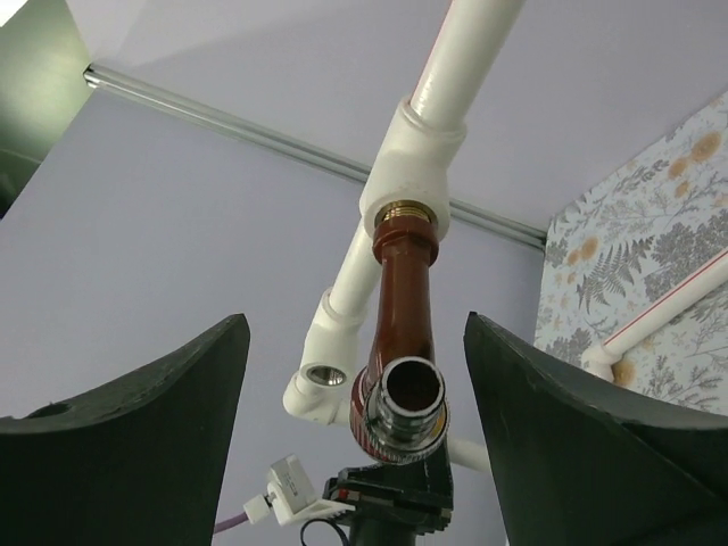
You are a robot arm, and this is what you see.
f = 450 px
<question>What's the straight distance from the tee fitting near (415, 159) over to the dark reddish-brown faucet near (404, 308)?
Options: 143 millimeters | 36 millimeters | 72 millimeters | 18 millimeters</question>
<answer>72 millimeters</answer>
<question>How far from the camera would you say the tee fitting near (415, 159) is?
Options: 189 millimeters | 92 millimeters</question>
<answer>189 millimeters</answer>
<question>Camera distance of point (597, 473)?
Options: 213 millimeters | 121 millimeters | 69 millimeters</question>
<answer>69 millimeters</answer>
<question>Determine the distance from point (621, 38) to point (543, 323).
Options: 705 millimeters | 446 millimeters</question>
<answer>446 millimeters</answer>
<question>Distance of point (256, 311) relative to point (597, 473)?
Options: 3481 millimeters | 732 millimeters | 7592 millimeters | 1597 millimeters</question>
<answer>732 millimeters</answer>
